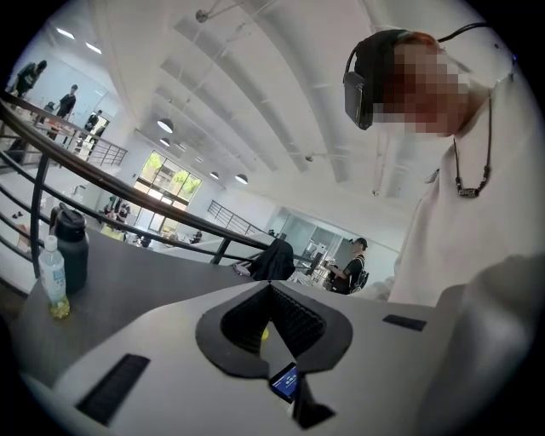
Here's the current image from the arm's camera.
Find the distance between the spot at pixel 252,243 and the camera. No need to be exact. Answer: 1.2 meters
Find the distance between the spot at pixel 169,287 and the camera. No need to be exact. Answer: 0.4 meters
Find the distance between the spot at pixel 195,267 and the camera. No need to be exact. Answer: 0.7 meters
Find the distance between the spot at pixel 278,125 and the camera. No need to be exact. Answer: 2.7 meters
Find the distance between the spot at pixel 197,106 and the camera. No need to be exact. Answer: 2.6 meters
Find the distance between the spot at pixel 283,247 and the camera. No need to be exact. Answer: 1.3 meters
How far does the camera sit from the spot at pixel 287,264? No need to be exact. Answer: 1.4 meters
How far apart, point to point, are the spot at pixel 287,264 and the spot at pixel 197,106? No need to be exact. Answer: 4.4 meters
